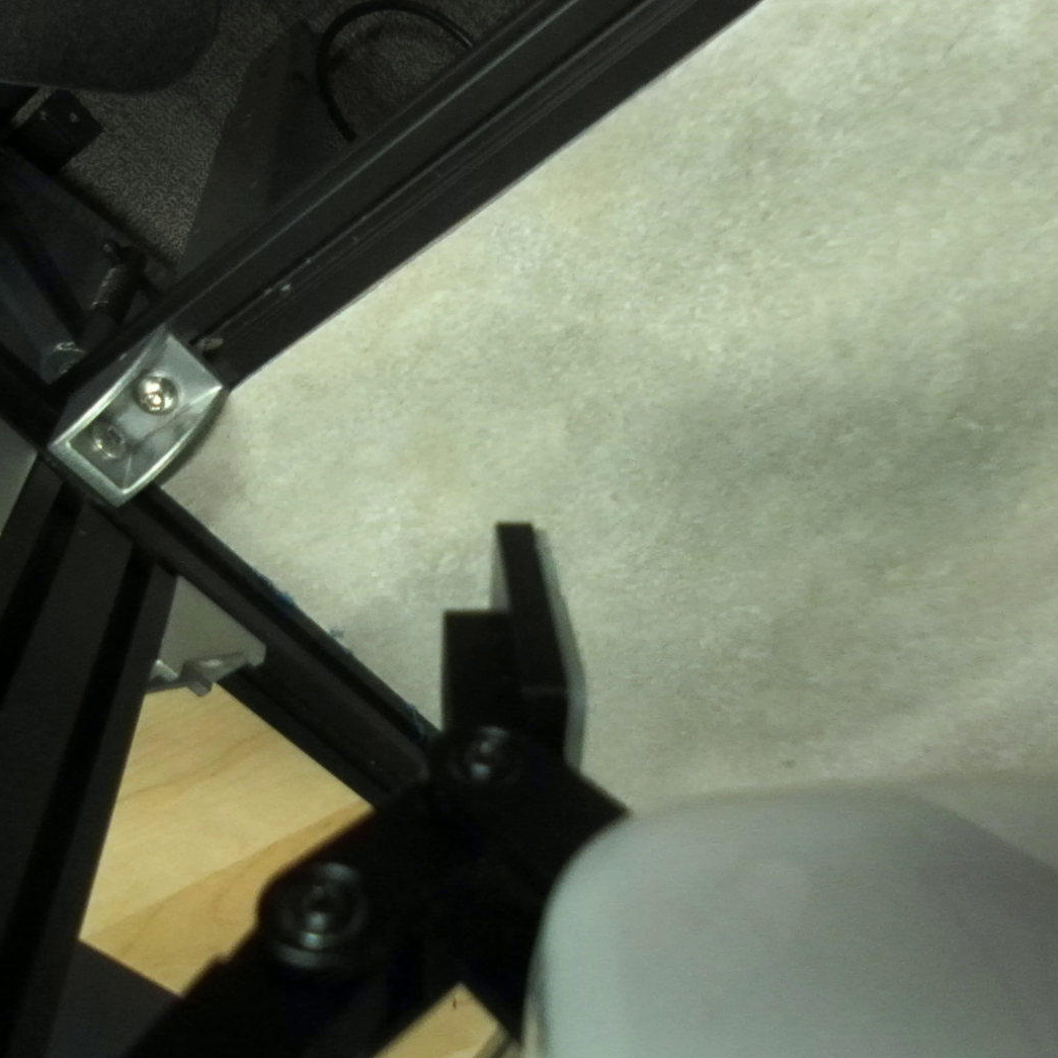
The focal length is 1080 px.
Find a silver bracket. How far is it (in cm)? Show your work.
Location: (139, 414)
Edge pixels: (77, 474), (195, 357)
Size in the image = sqrt((195 - 77)^2 + (474 - 357)^2) = 166 px
Actual size: about 3.4 cm
Distance = focal length * actual size / size in the image = 1080 * 3.4 / 166 = 22.1 cm
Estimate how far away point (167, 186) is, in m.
1.133
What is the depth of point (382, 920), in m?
0.095
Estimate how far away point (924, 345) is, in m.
0.227
